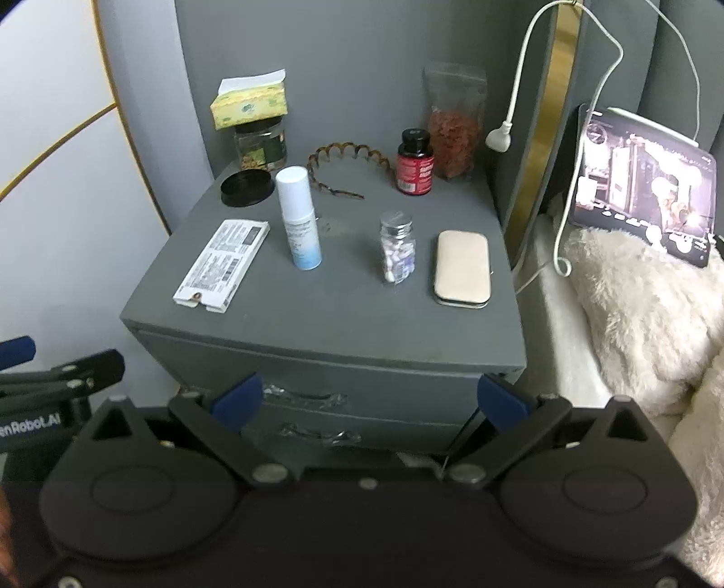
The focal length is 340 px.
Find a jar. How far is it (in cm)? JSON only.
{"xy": [396, 225], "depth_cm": 32.5}
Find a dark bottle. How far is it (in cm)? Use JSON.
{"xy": [416, 160], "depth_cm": 44.4}
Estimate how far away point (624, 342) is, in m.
0.285
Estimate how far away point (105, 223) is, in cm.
41.5
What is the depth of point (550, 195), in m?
0.449
